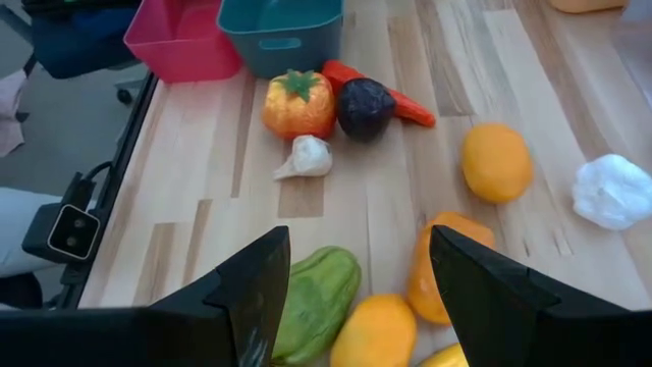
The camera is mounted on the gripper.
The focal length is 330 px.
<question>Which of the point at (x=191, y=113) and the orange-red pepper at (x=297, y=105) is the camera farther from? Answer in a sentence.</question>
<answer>For the point at (x=191, y=113) versus the orange-red pepper at (x=297, y=105), the deeper object is the point at (x=191, y=113).</answer>
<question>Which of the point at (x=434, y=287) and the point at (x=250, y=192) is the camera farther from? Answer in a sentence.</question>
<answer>For the point at (x=434, y=287) versus the point at (x=250, y=192), the deeper object is the point at (x=250, y=192).</answer>
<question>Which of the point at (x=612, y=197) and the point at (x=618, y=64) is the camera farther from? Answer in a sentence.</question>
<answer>For the point at (x=612, y=197) versus the point at (x=618, y=64), the deeper object is the point at (x=618, y=64).</answer>
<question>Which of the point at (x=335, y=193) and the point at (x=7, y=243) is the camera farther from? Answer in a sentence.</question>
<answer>For the point at (x=335, y=193) versus the point at (x=7, y=243), the deeper object is the point at (x=7, y=243).</answer>
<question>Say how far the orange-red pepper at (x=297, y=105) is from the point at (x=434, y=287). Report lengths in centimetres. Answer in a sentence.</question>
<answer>The distance separating the orange-red pepper at (x=297, y=105) and the point at (x=434, y=287) is roughly 20.6 centimeters.</answer>
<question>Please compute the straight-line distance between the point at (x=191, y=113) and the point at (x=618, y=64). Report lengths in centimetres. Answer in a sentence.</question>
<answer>The distance of the point at (x=191, y=113) from the point at (x=618, y=64) is about 51.8 centimeters.</answer>
